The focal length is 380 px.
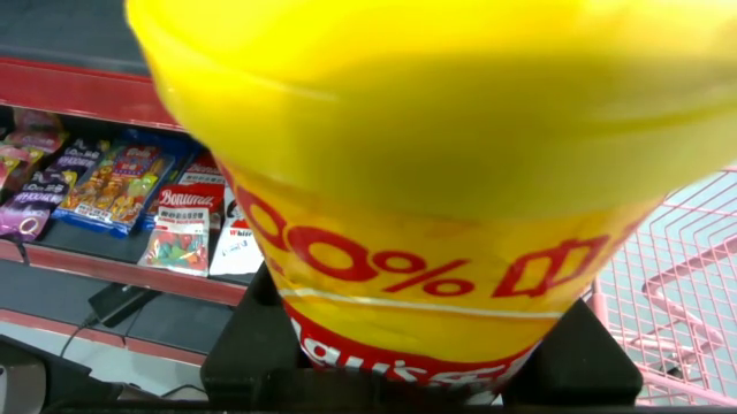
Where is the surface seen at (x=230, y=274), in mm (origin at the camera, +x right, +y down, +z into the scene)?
(-236, 108, 649)

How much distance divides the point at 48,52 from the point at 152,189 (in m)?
0.44

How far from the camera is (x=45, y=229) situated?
0.71 m

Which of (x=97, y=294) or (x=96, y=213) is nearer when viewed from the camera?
(x=96, y=213)

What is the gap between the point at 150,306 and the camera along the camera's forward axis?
1.03 metres

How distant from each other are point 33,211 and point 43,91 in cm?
54.8

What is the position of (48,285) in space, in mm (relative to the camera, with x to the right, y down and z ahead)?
(-864, 199, 1022)

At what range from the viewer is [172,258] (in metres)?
0.66

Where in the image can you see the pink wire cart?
(679,311)

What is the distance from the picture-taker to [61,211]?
2.305 ft

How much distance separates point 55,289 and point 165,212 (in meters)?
0.61

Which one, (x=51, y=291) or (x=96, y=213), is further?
(x=51, y=291)

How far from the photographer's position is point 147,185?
72.5cm

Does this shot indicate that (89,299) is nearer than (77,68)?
No

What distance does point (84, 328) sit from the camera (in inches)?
38.41

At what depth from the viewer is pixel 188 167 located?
760 millimetres

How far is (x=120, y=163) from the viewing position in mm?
751

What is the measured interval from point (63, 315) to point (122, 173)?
1.725 feet
